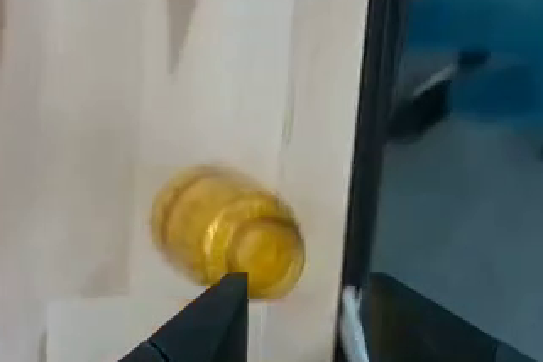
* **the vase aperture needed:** 2 inches.
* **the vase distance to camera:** 10 inches.
